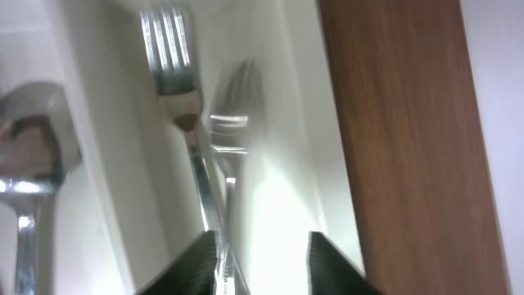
Tell me how far the end effector's fingertips are from the long metal handle at (26, 278).

0.137 m

